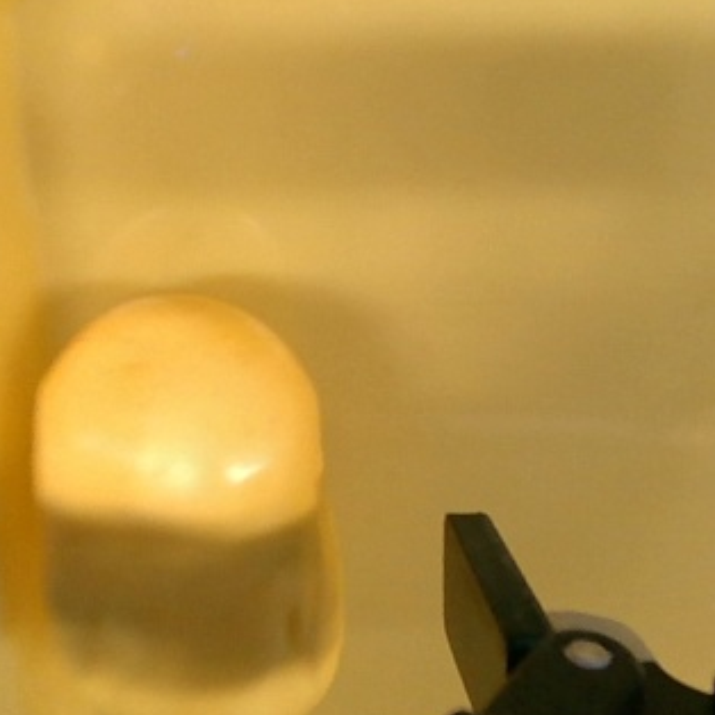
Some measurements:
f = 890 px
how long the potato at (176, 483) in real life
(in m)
It comes to about 0.079 meters.
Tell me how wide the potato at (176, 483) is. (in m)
About 0.054 meters.
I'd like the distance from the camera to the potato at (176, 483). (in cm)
It's about 15.4 centimeters away.
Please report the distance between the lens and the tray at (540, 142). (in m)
Close to 0.176 meters.
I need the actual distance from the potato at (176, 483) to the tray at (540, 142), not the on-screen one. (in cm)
9.7 centimeters or so.
